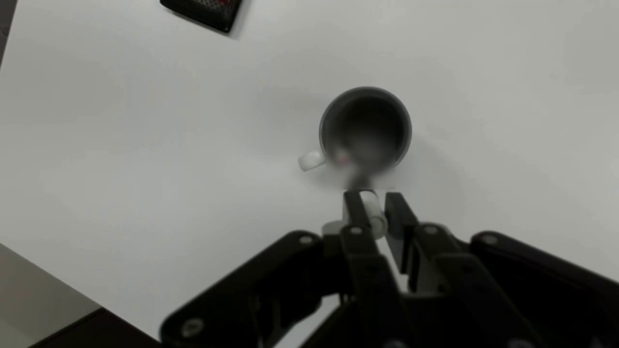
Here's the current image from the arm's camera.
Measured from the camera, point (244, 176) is 49.5 cm away.
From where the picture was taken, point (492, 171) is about 42.2 cm away.
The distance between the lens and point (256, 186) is 49.2 cm.
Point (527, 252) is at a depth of 11.4 cm.
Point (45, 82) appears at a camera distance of 55.8 cm.
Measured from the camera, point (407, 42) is 43.0 cm away.
